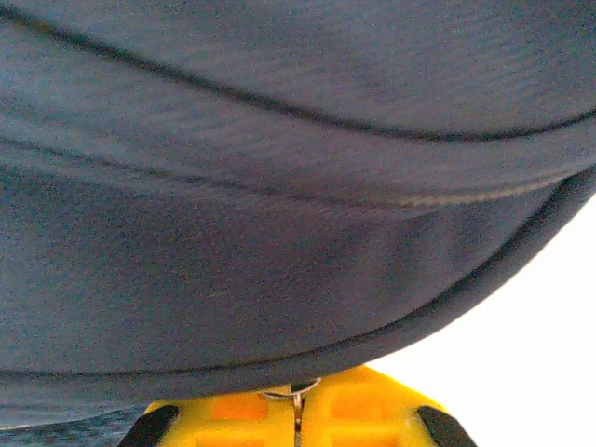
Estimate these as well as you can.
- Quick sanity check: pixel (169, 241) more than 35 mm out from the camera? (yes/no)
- Yes
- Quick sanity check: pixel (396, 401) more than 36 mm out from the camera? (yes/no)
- Yes
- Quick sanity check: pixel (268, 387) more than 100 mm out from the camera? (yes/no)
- No
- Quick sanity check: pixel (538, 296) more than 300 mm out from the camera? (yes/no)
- No
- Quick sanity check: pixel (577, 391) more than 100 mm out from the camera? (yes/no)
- Yes
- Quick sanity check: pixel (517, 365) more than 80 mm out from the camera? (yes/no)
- Yes
